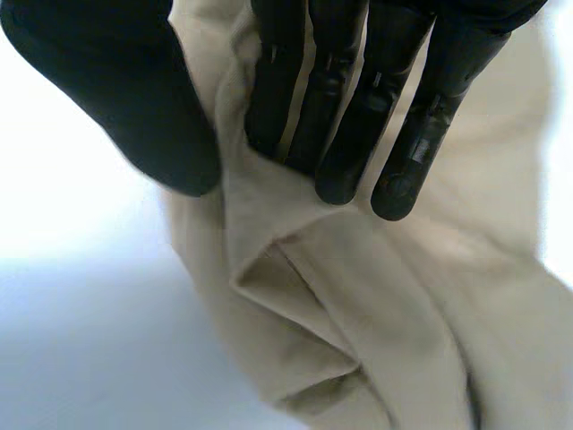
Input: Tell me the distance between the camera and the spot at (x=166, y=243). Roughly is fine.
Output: 7 in, roughly.
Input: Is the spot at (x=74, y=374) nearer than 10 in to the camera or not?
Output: Yep
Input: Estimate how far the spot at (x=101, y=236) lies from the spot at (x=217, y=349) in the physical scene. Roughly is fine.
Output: 3 in or so.
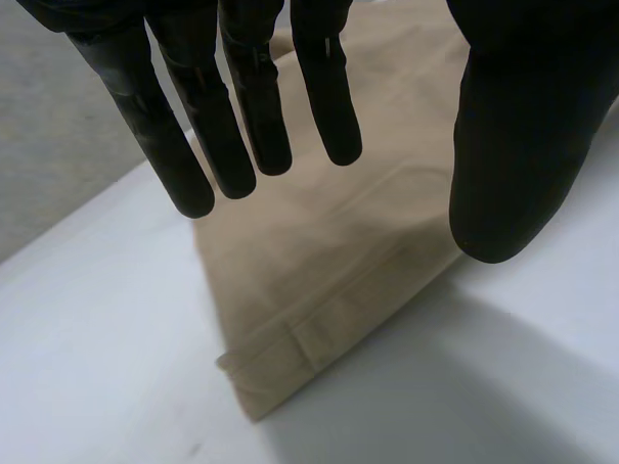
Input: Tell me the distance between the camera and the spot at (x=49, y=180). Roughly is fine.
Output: 24 in, roughly.
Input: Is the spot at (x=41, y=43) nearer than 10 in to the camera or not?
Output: Nope
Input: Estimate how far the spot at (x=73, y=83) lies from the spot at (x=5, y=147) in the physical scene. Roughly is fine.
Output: 5 in or so.
